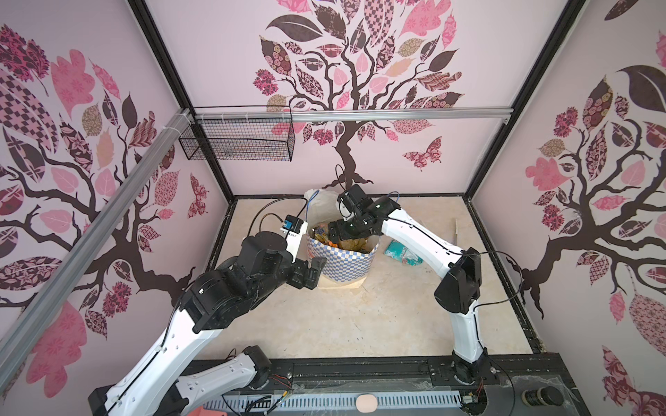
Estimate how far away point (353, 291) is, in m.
0.933
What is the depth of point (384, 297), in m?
0.917
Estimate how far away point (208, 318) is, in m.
0.367
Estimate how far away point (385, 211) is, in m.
0.604
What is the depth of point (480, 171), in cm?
114.0
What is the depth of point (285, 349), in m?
0.811
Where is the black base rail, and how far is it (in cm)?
(496, 390), 74.0 cm
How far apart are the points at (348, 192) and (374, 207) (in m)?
0.095
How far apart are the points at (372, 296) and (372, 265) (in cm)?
12.5
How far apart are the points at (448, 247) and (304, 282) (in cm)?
31.5
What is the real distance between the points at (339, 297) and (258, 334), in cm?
29.8
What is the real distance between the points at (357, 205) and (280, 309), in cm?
50.2
